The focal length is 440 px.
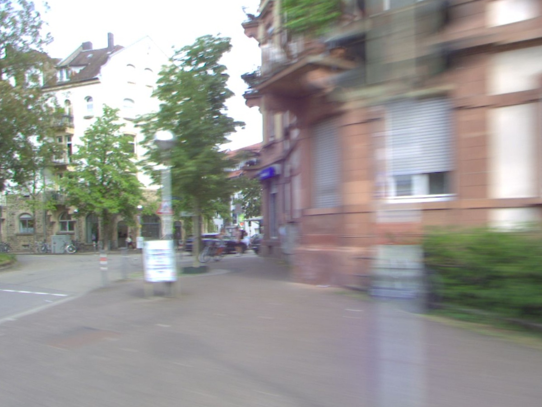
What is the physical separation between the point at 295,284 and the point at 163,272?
298 cm

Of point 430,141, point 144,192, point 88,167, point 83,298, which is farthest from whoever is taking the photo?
point 144,192

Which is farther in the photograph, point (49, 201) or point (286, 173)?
point (49, 201)

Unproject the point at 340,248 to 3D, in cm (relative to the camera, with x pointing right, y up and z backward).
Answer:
(154, -94, -953)

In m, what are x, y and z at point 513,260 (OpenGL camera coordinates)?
(3.27, -0.73, -5.63)

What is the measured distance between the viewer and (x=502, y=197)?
7.91 metres

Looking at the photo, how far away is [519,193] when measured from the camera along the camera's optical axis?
305 inches

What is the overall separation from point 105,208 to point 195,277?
2838 centimetres

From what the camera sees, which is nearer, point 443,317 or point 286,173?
point 443,317

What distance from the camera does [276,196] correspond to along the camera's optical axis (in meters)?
23.1

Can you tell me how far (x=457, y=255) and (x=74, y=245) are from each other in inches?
1513

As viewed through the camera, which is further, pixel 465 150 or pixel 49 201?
pixel 49 201

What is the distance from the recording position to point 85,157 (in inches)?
1805

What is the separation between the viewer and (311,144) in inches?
430

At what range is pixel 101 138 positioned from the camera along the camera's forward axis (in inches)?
1522

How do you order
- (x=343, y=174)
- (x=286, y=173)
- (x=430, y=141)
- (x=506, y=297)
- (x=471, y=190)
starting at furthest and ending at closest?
1. (x=286, y=173)
2. (x=343, y=174)
3. (x=430, y=141)
4. (x=471, y=190)
5. (x=506, y=297)

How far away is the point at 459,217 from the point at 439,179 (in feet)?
3.70

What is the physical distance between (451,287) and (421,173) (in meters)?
3.03

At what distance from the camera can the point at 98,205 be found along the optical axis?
36832mm

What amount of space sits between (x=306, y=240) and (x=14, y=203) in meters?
46.5

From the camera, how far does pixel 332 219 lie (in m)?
9.98

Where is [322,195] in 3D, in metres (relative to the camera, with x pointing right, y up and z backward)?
(1.27, 0.18, -10.73)

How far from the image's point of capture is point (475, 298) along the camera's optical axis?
19.6ft
